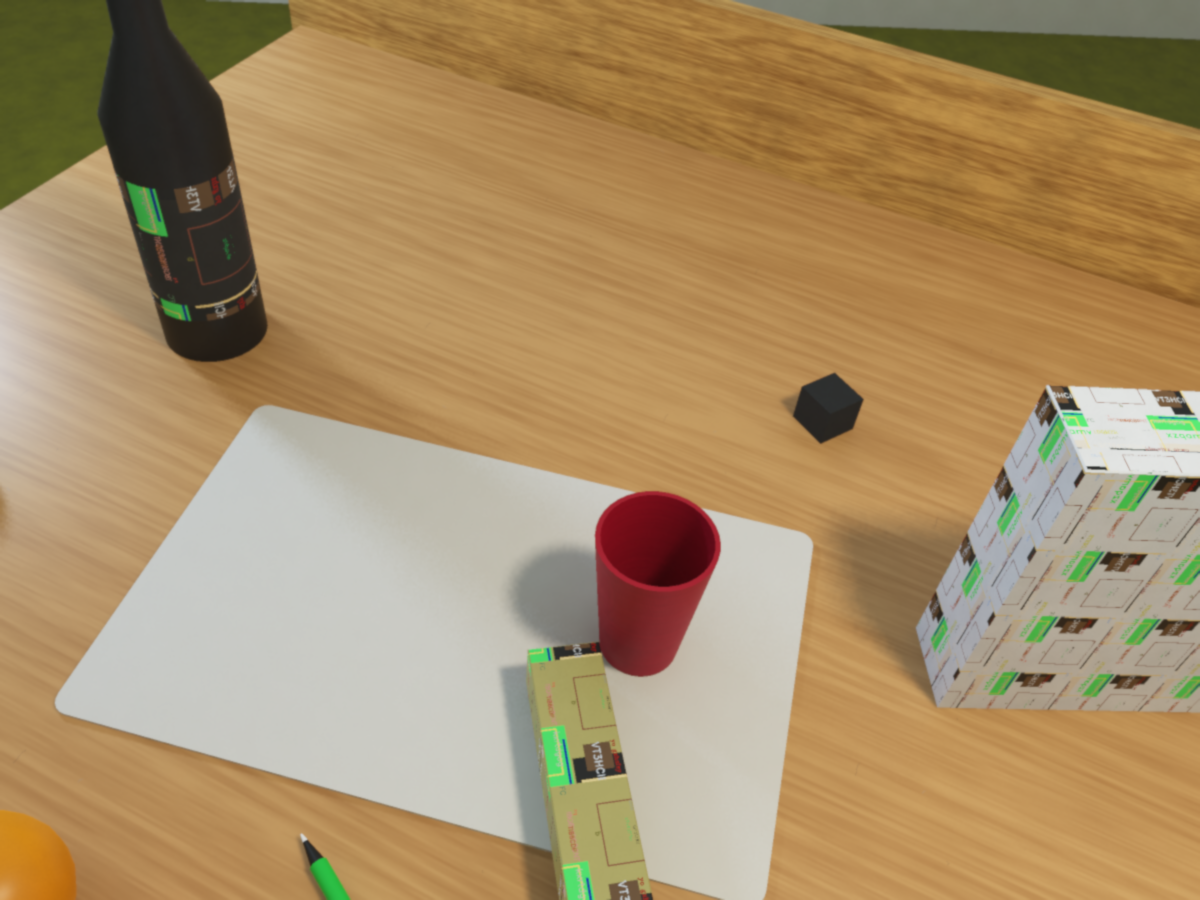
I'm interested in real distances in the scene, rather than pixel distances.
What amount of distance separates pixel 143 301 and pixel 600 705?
1.672ft

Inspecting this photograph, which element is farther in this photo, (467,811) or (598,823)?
(467,811)

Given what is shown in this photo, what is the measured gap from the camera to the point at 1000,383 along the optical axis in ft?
2.72

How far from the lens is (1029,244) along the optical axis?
94.9 centimetres

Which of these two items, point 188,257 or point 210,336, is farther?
point 210,336

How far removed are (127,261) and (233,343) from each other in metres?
0.16

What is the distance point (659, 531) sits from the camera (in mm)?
601

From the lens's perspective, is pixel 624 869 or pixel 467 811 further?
pixel 467 811

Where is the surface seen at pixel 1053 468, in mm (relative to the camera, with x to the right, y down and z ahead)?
(217, 9, 496)

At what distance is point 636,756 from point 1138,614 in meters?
0.28

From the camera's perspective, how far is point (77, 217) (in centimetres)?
88.5

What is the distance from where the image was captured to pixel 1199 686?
61.2 centimetres

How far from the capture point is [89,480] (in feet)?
2.27

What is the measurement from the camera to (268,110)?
1024 mm

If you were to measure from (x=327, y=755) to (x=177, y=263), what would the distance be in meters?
0.35

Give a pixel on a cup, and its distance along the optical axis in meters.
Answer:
(651, 556), 0.615 meters

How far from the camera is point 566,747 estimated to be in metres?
0.55

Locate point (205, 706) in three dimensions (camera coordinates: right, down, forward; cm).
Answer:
(-22.3, 14.5, 58.5)
